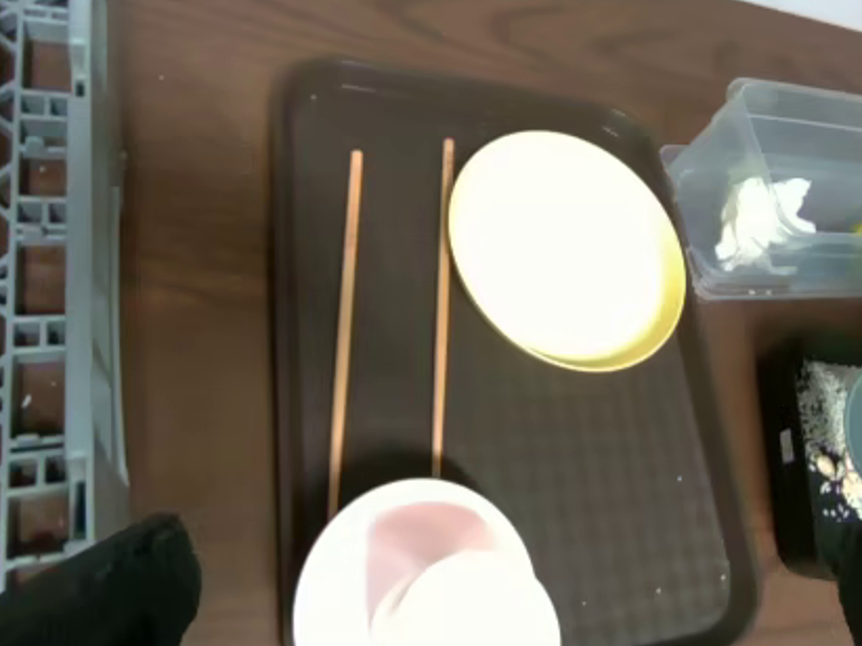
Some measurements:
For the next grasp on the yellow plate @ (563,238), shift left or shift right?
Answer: right
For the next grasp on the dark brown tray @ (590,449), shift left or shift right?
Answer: right
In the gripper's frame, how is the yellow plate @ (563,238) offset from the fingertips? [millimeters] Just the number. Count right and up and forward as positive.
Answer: 35, -96, 397
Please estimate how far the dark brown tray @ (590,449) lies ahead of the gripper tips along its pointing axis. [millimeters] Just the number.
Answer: 290
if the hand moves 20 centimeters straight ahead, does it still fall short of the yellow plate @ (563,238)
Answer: Yes.
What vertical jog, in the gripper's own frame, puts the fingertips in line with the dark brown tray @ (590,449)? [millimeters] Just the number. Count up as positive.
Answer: -203
